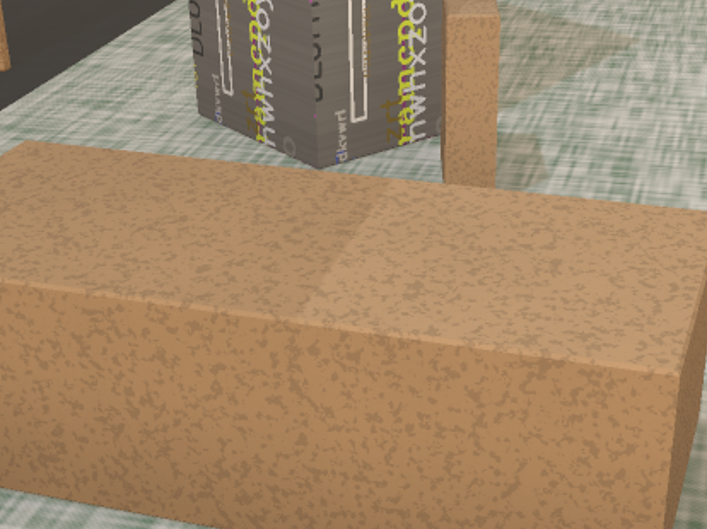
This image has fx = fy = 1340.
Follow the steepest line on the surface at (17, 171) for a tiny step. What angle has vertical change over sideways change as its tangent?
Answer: 0 deg.
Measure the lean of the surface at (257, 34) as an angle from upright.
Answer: 0 deg.
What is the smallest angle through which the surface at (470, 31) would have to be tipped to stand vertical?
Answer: 0 deg.
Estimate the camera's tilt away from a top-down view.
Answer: 65 deg.
